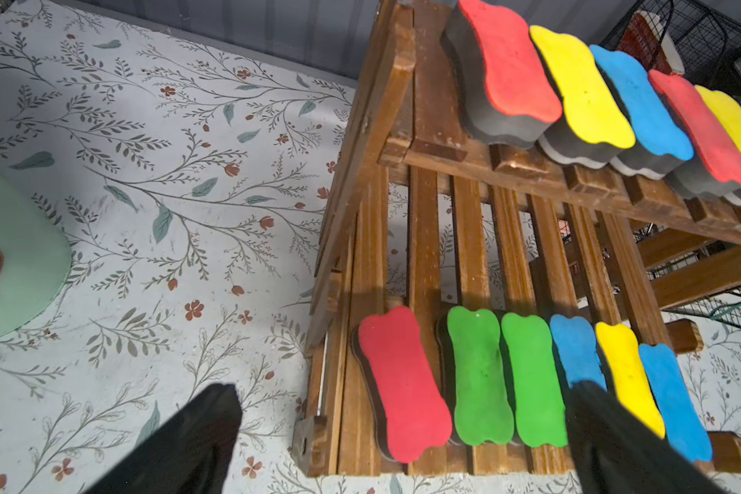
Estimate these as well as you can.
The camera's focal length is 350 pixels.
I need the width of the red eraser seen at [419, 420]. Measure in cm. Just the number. 3.1
